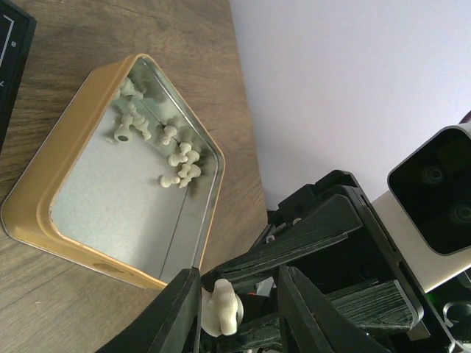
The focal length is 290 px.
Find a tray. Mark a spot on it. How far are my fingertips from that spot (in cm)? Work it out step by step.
Where the fingertips would meet: pixel (240, 284), depth ~ 9.5 cm
Tray: pixel (89, 202), depth ~ 26.3 cm
Forward = object depth - fingertip depth = 26.3 - 9.5 = 16.8 cm
Right of the fingertips ~ -13.7 cm
Down from the fingertips ~ -1.3 cm
Total distance = sqrt(forward**2 + right**2 + down**2) = sqrt(16.8**2 + (-13.7)**2 + (-1.3)**2) = 21.7 cm
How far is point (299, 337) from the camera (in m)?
0.067
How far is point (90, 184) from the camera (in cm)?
26.5
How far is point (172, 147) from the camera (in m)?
0.370
